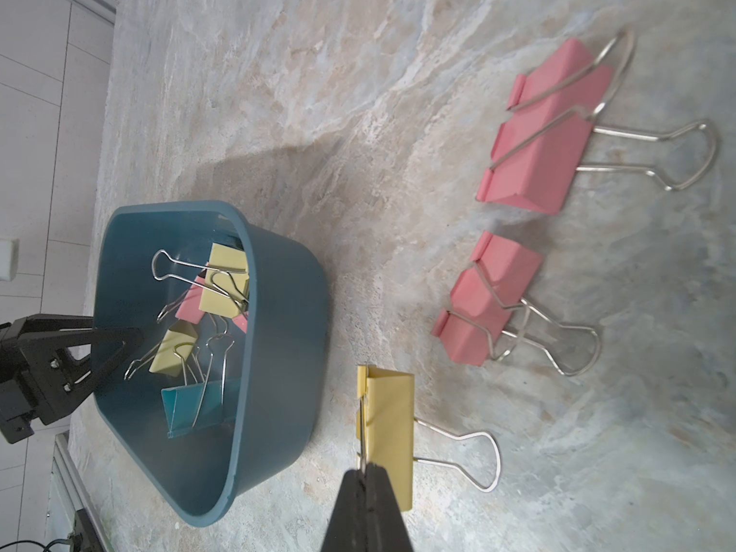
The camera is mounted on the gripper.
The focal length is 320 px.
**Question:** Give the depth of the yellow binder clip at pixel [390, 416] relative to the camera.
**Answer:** Approximately 12.2 centimeters.

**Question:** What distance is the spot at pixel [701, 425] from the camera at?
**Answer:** About 10.5 centimeters from the camera.

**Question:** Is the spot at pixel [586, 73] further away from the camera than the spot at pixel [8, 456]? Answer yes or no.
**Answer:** no

